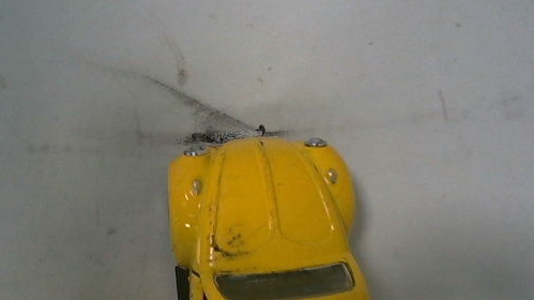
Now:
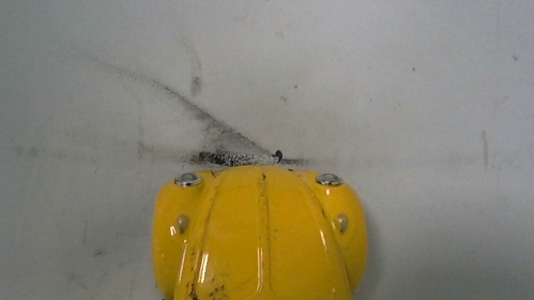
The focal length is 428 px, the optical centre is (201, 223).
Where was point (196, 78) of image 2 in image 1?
[181, 71]
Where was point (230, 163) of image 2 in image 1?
[220, 140]
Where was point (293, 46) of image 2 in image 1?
[263, 35]
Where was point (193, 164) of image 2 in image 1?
[187, 144]
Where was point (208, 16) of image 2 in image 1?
[185, 17]
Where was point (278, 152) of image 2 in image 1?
[261, 127]
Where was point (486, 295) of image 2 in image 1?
[463, 232]
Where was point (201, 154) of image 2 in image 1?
[193, 136]
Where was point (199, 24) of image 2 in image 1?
[179, 24]
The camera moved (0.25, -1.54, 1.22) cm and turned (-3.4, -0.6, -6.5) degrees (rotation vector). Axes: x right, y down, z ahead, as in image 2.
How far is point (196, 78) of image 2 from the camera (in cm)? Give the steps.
Match in image 1: (181, 71)
Lens distortion: small
Corrected for the turn = (181, 71) rotated by (3.4, 0.6, 6.5) degrees = (204, 41)
Disparity in y = 41 - 78 = -37 px
Pixels from centre = 41 - 223 = -182 px
Depth = (focal length * move down - pixels from centre * move ahead) / disparity = (428 * (-1.54) - (-182) * 1.22) / (-37) = (-659.12 - (-222.04)) / (-37) = -437.08 / (-37) = 11.8 cm
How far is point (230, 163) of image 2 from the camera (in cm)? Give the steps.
Match in image 1: (220, 140)
Lens distortion: small
Corrected for the turn = (220, 140) rotated by (3.4, 0.6, 6.5) degrees = (236, 116)
Disparity in y = 116 - 163 = -47 px
Pixels from centre = 116 - 223 = -107 px
Depth = (focal length * move down - pixels from centre * move ahead) / disparity = (428 * (-1.54) - (-107) * 1.22) / (-47) = (-659.12 - (-130.54)) / (-47) = -528.58 / (-47) = 11.2 cm
